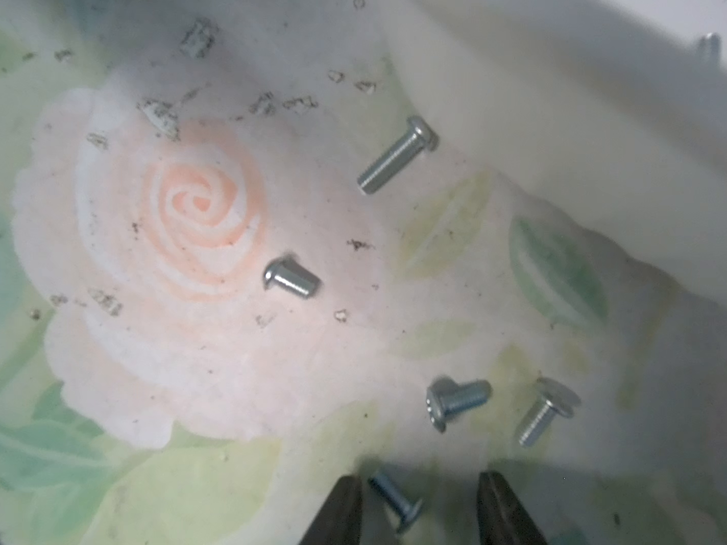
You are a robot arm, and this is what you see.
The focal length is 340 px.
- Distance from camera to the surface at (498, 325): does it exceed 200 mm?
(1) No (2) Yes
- 1
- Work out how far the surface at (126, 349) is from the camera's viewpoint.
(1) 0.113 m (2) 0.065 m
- 1
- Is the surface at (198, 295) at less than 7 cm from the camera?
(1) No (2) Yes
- 1
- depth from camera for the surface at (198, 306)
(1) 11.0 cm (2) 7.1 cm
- 1
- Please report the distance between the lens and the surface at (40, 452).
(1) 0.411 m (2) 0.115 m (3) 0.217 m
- 2
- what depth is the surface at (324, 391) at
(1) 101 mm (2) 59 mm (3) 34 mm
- 1
